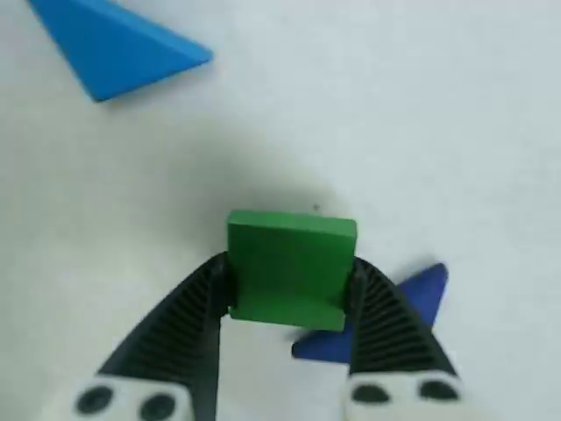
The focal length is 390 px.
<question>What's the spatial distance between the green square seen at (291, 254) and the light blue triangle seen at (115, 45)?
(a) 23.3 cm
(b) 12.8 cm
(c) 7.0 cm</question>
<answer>(c) 7.0 cm</answer>
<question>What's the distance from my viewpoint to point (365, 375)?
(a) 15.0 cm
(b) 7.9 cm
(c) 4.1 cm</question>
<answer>(b) 7.9 cm</answer>
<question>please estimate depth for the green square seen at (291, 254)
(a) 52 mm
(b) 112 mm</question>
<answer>(b) 112 mm</answer>
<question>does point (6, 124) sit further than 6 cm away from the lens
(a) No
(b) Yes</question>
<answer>(b) Yes</answer>
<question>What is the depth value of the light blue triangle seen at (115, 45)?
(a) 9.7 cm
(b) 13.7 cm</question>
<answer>(a) 9.7 cm</answer>
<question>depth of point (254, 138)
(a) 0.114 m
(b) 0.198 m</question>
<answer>(a) 0.114 m</answer>
